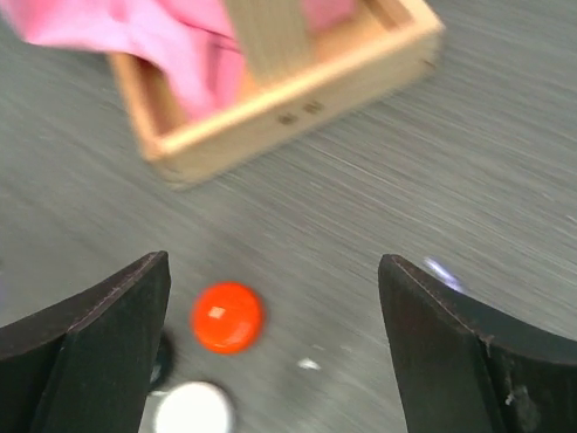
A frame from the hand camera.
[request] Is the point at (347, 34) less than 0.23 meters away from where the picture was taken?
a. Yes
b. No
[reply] b
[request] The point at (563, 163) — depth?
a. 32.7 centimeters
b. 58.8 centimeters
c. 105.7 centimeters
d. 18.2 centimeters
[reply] a
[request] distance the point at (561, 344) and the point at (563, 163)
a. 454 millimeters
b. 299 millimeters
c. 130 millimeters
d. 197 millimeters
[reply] b
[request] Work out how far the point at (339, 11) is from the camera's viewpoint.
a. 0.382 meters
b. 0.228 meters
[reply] a
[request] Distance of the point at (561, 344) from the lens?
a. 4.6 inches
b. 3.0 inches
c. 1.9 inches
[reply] b
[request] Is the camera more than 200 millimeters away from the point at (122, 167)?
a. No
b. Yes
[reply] b
